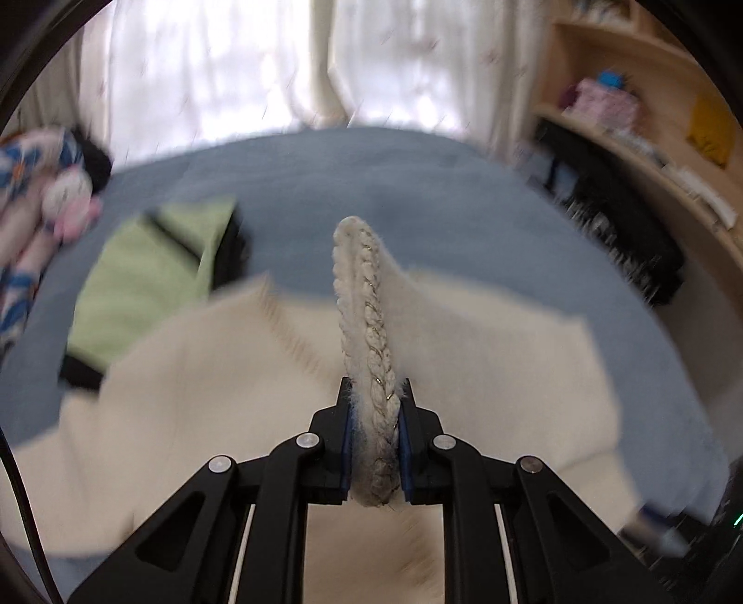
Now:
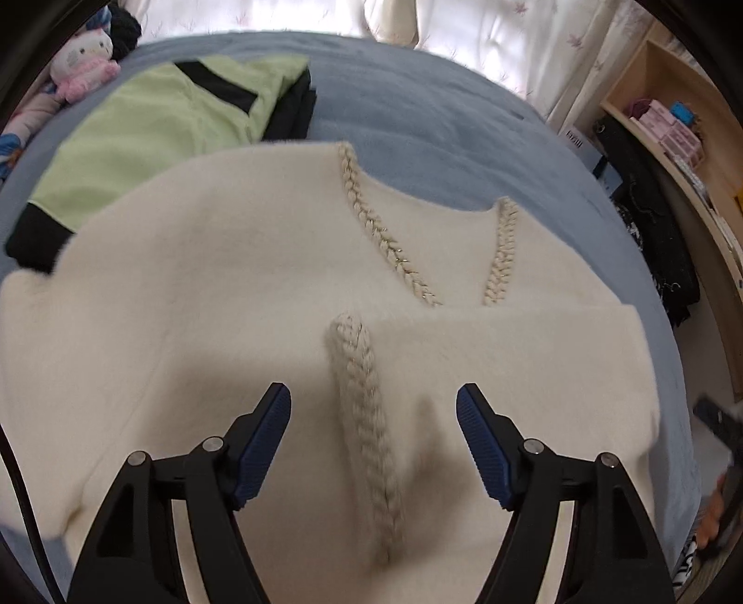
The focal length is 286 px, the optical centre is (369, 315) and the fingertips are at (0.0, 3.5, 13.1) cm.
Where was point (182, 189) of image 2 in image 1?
[166, 342]
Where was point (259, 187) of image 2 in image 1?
[209, 336]
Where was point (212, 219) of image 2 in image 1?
[187, 360]
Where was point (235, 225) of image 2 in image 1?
[200, 363]
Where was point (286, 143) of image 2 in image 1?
[222, 298]
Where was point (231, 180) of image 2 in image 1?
[192, 334]
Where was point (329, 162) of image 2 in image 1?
[252, 305]
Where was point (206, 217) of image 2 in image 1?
[183, 359]
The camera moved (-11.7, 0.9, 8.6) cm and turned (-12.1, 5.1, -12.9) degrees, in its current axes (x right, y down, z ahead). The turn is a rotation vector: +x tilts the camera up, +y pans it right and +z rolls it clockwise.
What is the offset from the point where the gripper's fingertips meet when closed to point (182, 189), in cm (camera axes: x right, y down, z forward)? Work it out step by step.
In image 1: (166, 342)
Lens distortion: too large to triangulate
Estimated depth ≈ 13.7 cm
Right of the camera ≈ -11.6 cm
Down from the camera ≈ -7.8 cm
Offset = (right, down, depth) - fingertips = (-11.6, -7.8, 13.7) - (0.0, 3.5, 13.1) = (-11.6, -11.3, 0.6) cm
If I closed now, would that point be between the fingertips? no
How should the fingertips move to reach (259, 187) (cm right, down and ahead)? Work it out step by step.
In image 1: (209, 336)
Lens distortion: too large to triangulate
Estimated depth ≈ 15.9 cm
Right of the camera ≈ -7.0 cm
Down from the camera ≈ -8.1 cm
Offset = (right, down, depth) - fingertips = (-7.0, -8.1, 15.9) - (0.0, 3.5, 13.1) = (-7.0, -11.6, 2.8) cm
If I closed now, would that point be between the fingertips? no
